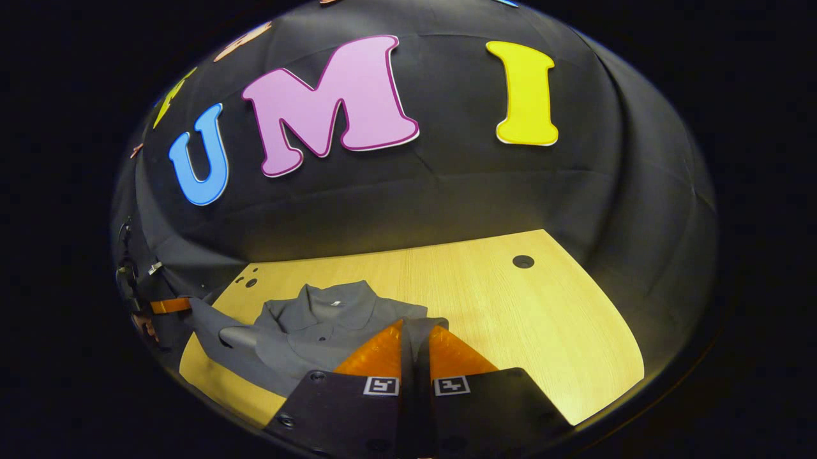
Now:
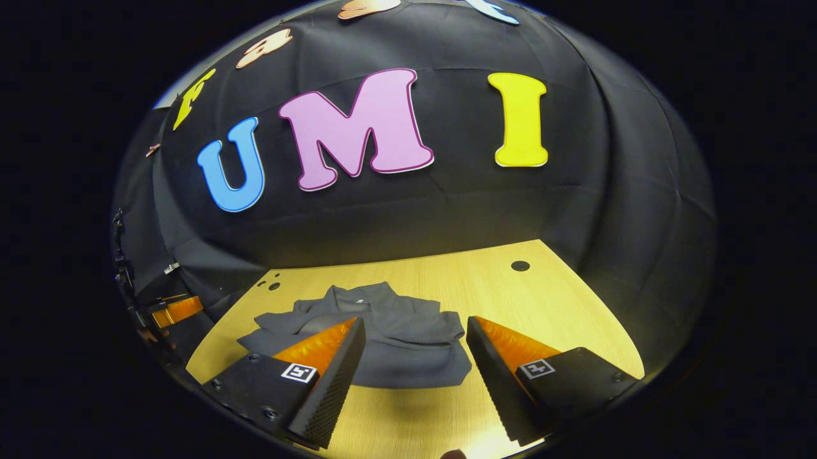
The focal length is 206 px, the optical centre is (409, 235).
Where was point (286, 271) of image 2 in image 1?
[264, 266]
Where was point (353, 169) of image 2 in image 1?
[321, 149]
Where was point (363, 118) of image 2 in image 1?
[332, 90]
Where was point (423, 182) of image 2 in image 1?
[407, 161]
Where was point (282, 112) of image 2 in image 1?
[245, 94]
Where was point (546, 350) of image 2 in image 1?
on the gripper
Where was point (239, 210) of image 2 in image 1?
[206, 203]
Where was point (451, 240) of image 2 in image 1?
[442, 229]
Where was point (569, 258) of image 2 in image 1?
[577, 252]
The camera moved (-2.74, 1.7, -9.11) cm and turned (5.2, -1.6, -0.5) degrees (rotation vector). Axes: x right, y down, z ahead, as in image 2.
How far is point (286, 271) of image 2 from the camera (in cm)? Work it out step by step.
In image 1: (264, 266)
Lens distortion: too large to triangulate
Depth by eye ≈ 73.3 cm
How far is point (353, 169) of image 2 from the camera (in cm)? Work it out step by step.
In image 1: (321, 149)
Lens distortion: too large to triangulate
Depth by eye ≈ 46.9 cm
